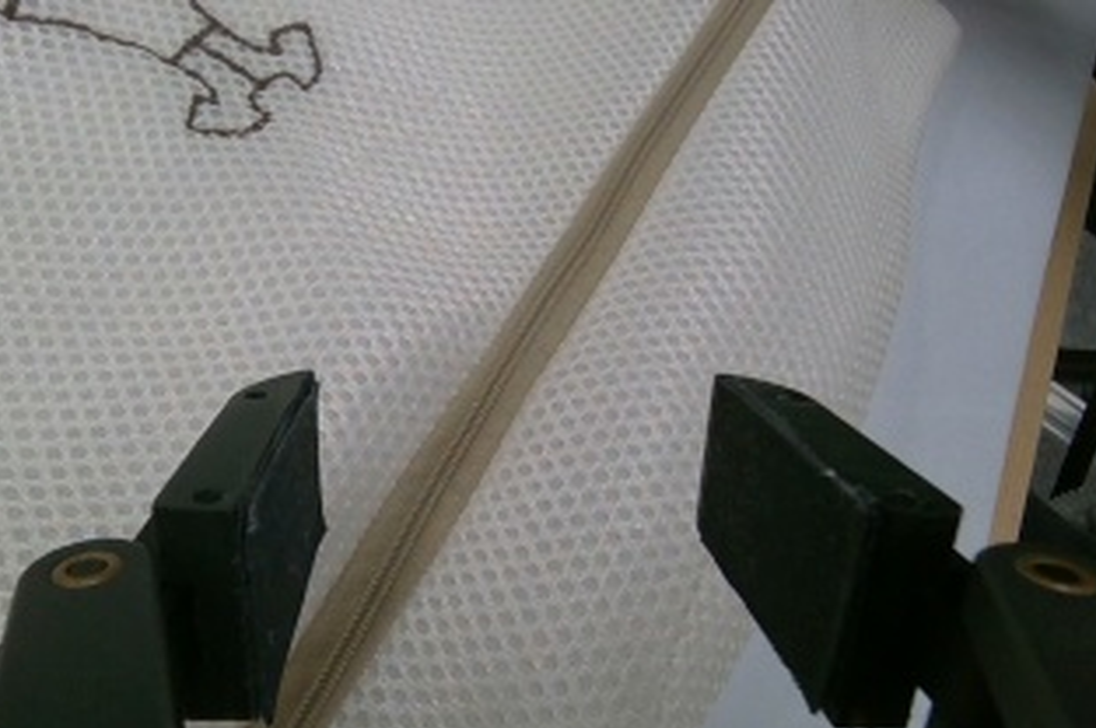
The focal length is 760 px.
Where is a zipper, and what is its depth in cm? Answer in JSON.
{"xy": [519, 393], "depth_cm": 16.2}
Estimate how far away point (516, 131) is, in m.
0.19
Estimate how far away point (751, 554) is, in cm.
9.2
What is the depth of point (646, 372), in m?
0.16
